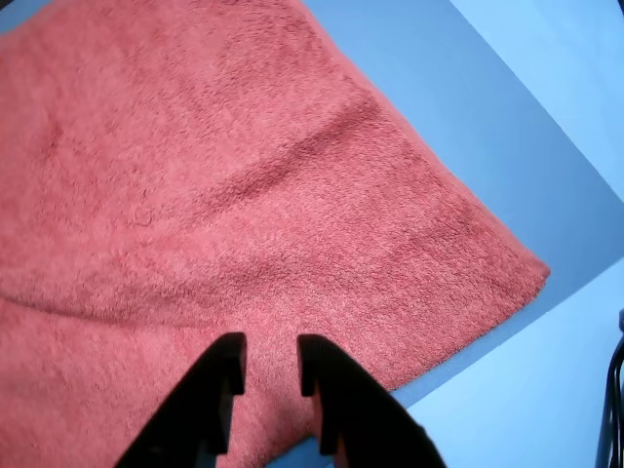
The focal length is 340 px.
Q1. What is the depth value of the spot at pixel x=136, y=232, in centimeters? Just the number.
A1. 21.4

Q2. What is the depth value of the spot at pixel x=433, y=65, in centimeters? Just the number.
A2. 21.5

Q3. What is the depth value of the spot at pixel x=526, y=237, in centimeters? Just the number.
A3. 19.9

